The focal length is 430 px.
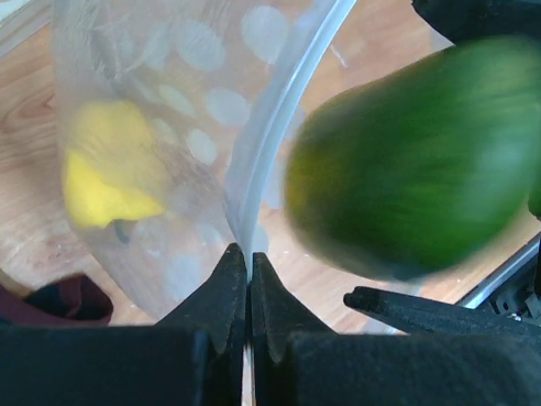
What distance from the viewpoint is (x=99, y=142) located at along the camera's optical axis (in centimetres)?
31.3

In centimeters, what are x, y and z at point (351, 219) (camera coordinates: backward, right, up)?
(-12.7, 2.3, -0.5)

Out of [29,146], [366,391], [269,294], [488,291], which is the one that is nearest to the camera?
[366,391]

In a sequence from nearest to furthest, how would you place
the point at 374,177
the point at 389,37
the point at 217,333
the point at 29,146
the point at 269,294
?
1. the point at 217,333
2. the point at 269,294
3. the point at 374,177
4. the point at 29,146
5. the point at 389,37

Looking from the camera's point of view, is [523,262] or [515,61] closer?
[515,61]

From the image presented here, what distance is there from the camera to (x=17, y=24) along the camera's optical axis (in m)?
0.293

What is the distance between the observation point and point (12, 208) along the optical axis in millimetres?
324

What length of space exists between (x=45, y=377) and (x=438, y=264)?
11.1 centimetres

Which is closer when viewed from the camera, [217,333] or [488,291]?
[217,333]

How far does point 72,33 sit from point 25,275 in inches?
7.58

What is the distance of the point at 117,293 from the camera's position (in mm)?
355

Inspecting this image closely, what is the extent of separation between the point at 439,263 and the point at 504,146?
1.38 inches

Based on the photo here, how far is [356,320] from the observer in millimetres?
439

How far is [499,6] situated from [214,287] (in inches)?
3.86

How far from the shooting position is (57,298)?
0.327 m

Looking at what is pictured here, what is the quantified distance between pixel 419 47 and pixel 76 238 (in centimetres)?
38.4

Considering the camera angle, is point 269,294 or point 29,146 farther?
point 29,146

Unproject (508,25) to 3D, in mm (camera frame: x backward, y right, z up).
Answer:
(-114, 62, 46)

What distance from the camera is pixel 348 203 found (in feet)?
0.415

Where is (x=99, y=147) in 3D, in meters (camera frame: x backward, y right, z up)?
(-0.312, -0.127, 0.041)

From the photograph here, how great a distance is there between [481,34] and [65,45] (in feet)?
1.009

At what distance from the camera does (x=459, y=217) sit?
0.370 feet

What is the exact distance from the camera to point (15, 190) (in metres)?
0.325
